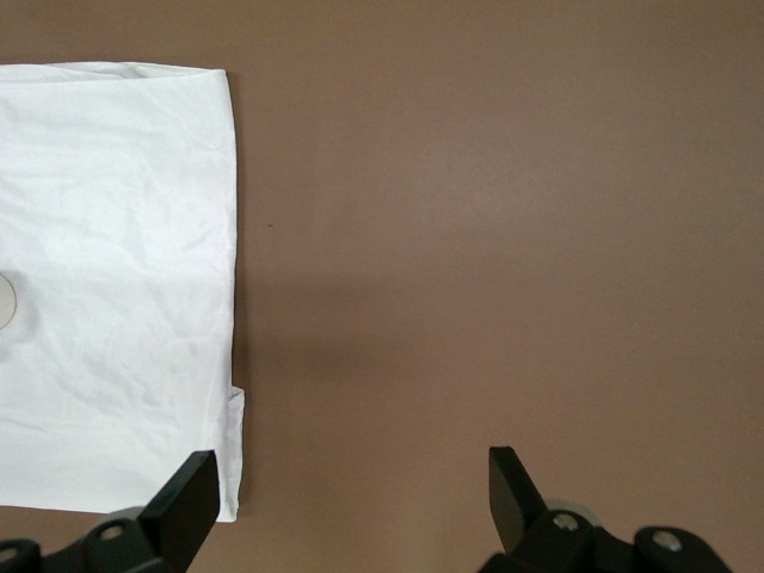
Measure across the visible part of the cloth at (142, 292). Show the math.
True size ≈ 29.9 cm
Edge pixels: (14, 292), (233, 292)
Size in pixels = 233 - 14 = 219 px
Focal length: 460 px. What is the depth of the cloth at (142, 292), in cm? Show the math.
Depth = focal length · true size / size in pixels = 460 · 29.9 / 219 = 62.8 cm
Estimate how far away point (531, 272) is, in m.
0.584
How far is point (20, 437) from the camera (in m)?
0.621
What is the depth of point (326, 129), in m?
0.578
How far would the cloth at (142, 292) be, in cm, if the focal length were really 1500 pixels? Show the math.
Depth = focal length · true size / size in pixels = 1500 · 29.9 / 219 = 204.8 cm
